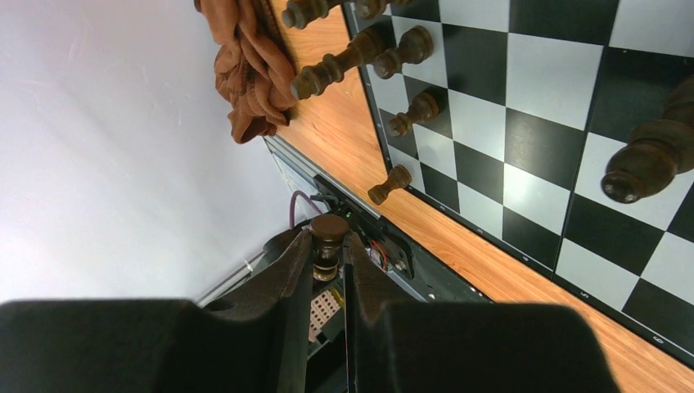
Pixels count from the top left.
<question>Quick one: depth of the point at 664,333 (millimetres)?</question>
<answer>Roughly 153 millimetres</answer>
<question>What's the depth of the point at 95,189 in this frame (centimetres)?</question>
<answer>Roughly 54.9 centimetres</answer>
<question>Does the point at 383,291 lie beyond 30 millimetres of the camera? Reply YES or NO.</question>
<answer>YES</answer>
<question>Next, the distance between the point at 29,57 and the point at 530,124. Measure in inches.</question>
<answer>Roughly 22.3 inches</answer>
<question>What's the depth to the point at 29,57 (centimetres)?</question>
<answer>Roughly 43.2 centimetres</answer>
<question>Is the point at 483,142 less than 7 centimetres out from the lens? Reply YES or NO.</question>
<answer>NO</answer>
